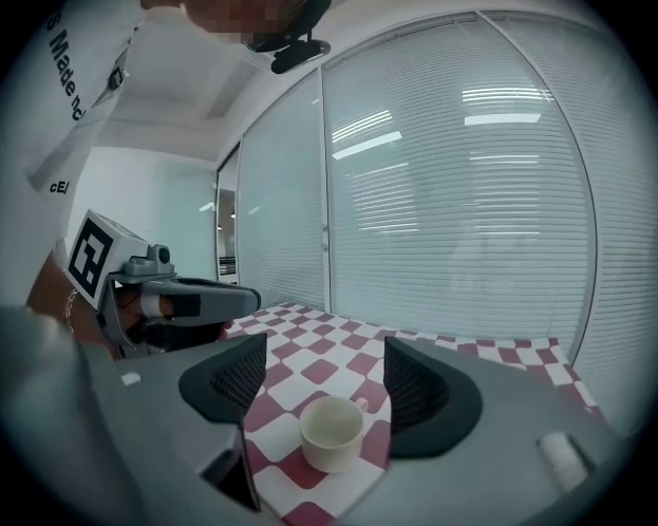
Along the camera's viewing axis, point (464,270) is 46.8 centimeters out.
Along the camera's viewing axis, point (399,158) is 56.7 centimeters out.
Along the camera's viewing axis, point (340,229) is 76.0 centimeters out.
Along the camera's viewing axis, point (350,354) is 47.3 centimeters out.
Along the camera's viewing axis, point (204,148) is 191.1 centimeters out.
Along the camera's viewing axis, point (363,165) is 66.2 centimeters out.
